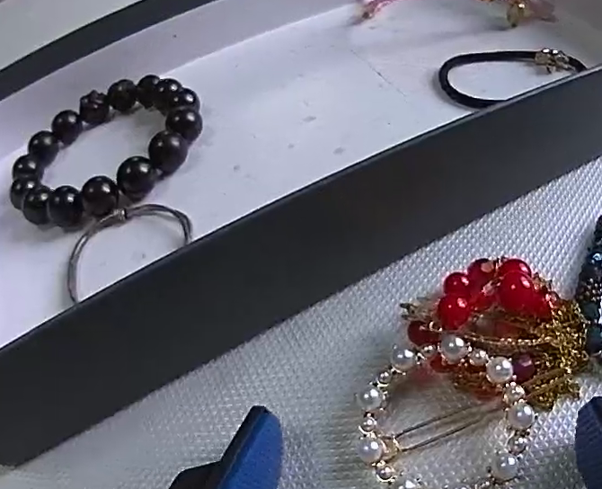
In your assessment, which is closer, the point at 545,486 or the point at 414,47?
the point at 545,486

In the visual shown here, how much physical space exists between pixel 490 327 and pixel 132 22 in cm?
20.9

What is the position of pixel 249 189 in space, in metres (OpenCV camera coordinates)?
(-0.018, -0.019, 0.187)

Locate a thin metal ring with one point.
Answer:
(129, 244)

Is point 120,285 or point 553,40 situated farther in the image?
point 553,40

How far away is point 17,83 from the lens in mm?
228

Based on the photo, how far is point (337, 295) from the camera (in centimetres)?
15.3

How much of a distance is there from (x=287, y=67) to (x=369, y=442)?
0.569 feet

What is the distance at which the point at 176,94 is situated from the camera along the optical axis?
0.215 m

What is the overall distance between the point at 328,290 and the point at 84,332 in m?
0.066

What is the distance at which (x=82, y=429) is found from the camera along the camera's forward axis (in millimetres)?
138

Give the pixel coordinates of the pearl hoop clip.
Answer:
(444, 446)

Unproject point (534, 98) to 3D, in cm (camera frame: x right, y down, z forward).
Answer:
(6.0, -4.0, 13.3)

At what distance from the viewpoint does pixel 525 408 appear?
0.354 ft

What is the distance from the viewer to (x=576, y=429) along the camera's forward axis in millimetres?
112

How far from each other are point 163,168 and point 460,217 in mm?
106

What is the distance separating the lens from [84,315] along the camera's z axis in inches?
4.50

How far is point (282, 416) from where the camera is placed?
0.435ft

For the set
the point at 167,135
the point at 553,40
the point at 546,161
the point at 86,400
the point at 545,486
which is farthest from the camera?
the point at 553,40
